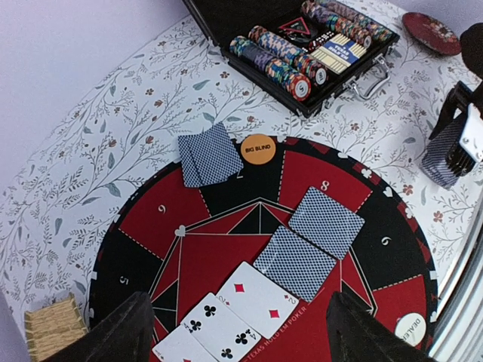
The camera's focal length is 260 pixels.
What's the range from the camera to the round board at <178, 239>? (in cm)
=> 32.5 cm from the camera.
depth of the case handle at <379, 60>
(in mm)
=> It's roughly 376 mm from the lens.
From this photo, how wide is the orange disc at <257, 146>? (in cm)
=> Approximately 4.7 cm.
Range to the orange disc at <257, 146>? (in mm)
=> It's 357 mm away.
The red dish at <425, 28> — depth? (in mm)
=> It's about 425 mm away.
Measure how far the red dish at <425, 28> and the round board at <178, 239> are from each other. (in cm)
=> Roughly 68.4 cm.
